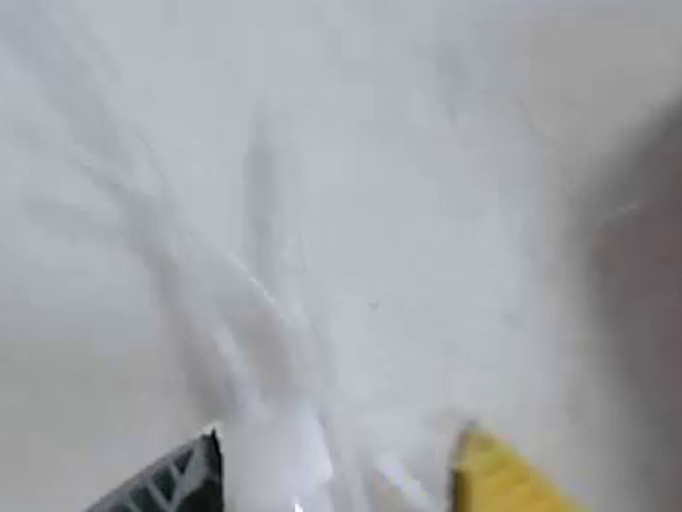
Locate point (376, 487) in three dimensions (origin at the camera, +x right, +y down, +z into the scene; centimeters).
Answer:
(0.7, 4.6, 17.3)

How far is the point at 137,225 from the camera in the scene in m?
0.18

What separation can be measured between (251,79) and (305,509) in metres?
0.09

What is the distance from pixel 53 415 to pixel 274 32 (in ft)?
0.29

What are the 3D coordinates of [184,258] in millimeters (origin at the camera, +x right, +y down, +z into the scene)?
(-31, 1, 176)

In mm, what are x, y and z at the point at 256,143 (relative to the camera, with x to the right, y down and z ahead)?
(-17, -23, 178)

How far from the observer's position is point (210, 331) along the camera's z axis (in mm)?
175

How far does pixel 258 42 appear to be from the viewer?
0.18 m

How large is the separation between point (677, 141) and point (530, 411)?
5.9 cm

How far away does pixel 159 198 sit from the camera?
177 mm

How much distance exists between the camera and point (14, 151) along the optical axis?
178mm

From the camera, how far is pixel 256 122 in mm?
178

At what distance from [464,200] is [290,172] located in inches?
1.37

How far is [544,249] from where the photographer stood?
0.18m

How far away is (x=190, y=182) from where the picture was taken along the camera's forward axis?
17.7cm

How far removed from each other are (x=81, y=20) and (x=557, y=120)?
98 mm

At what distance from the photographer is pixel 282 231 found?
0.579 ft
